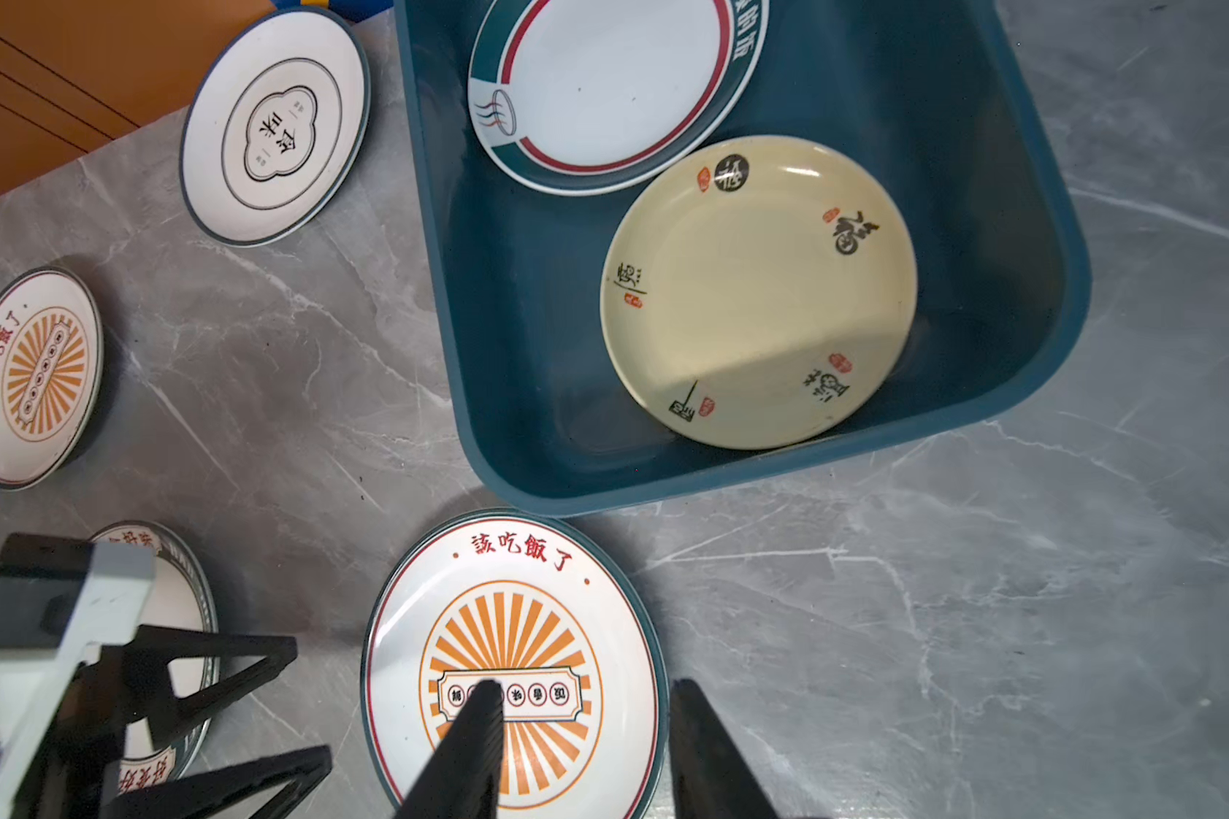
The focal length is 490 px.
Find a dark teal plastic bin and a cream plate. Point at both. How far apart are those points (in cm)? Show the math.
Dark teal plastic bin: at (889, 80), depth ~ 24.5 cm
Cream plate: at (758, 287), depth ~ 26.3 cm
Gap across the image ~ 10.9 cm
Depth gap = 26.3 - 24.5 = 1.8 cm
Straight-line distance = sqrt(gap across the image**2 + depth gap**2) = sqrt(10.9**2 + 1.8**2) = 11.0 cm
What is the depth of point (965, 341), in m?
0.225
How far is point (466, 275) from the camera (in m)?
0.260
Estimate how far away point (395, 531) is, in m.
0.320
